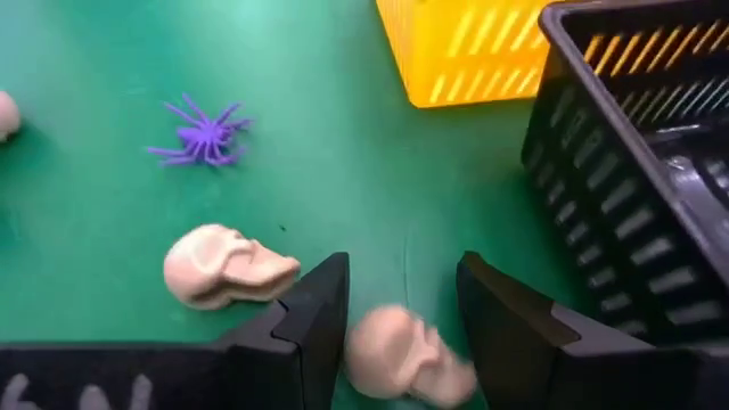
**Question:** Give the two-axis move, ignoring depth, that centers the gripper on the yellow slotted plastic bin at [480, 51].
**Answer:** Jog 2.8 centimeters to the right and 6.1 centimeters up.

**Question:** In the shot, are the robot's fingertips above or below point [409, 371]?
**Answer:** In the shot, the robot's fingertips are above point [409, 371].

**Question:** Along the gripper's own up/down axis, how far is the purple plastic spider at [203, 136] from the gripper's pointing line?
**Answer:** You need 3.4 centimeters up.

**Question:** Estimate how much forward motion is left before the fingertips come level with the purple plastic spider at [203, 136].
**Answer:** Looks like 3.3 centimeters.

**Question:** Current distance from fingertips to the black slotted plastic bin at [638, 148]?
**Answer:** roughly 6.5 centimeters

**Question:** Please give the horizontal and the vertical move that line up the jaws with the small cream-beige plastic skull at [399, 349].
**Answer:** Needs 0.3 centimeters to the left and 1.0 centimeters down to point at the small cream-beige plastic skull at [399, 349].

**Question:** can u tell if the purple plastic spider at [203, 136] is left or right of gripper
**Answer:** Pretty sure it's left.

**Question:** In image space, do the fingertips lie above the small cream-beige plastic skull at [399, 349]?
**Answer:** Yes.

